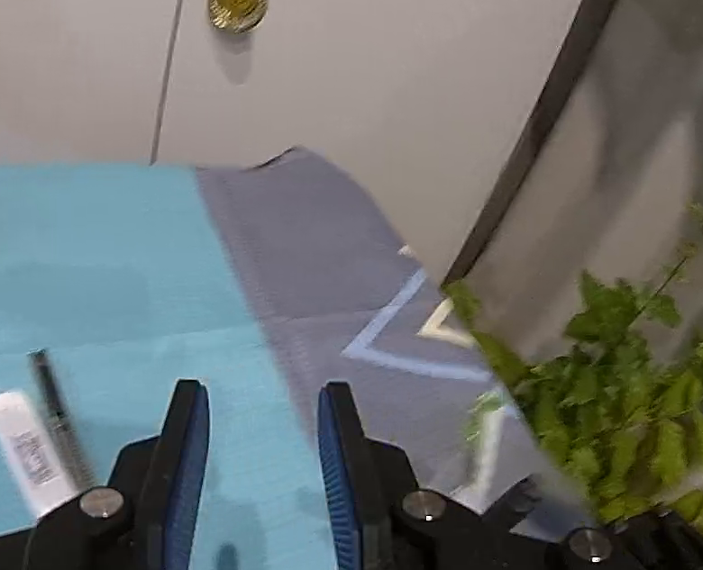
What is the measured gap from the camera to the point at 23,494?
0.689 ft

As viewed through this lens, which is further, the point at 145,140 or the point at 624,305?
the point at 145,140

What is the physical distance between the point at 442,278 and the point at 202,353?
730 mm

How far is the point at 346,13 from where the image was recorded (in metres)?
0.576

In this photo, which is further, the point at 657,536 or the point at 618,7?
the point at 618,7

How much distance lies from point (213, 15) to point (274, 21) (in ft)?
0.232

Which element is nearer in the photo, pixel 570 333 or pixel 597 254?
pixel 570 333

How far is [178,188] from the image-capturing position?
419 mm

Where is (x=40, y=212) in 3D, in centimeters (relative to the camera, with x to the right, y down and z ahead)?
(-21.9, -5.0, 34.5)

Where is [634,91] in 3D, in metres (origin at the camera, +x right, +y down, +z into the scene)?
(0.435, -0.279, 0.717)

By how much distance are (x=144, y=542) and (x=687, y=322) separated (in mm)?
744

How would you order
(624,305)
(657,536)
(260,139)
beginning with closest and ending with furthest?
(657,536), (624,305), (260,139)

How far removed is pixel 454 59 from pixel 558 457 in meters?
0.497

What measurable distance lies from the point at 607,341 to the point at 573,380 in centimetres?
5.5

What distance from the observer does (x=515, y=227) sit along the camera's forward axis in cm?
94.9

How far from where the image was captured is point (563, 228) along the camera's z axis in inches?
34.30

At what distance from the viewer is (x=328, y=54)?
1.986 feet

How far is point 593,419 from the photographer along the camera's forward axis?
573 millimetres

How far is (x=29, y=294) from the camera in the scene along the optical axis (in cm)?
29.1

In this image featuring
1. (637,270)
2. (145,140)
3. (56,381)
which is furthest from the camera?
(637,270)

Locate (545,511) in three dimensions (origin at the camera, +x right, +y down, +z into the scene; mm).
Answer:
(89, 100, 221)

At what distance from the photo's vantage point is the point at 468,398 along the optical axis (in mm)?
357

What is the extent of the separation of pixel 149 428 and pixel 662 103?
776mm
